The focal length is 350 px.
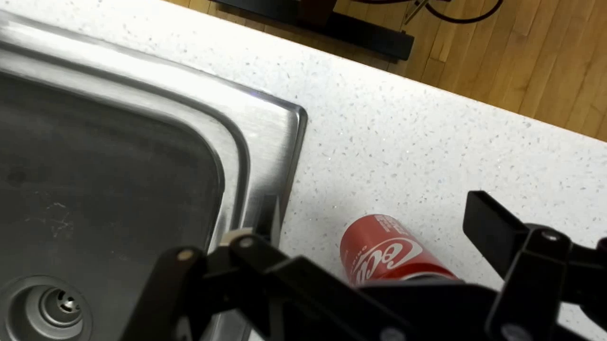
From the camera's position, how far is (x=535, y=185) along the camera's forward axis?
0.907 feet

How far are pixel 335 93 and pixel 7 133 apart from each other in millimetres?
359

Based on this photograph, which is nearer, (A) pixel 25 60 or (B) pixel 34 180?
(A) pixel 25 60

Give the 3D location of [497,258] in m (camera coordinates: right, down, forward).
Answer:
(0.074, 0.036, 0.134)

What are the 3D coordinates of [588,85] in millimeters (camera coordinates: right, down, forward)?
(903, -259, 1110)

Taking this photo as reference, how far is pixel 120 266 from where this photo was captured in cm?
39.9

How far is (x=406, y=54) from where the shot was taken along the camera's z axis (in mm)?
1035

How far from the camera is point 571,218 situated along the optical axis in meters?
0.28

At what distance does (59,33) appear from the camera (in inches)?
9.51

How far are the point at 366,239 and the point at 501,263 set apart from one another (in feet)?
0.34

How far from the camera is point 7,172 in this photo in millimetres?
377

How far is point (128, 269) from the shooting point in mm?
399

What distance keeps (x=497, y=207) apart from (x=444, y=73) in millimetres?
1063

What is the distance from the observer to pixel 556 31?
1084 mm

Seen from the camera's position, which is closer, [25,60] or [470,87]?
[25,60]

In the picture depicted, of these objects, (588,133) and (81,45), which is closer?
(81,45)

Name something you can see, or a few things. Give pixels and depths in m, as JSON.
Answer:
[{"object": "white speckled countertop", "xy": [403, 141], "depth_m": 0.266}]

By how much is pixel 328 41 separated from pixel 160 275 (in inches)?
41.92
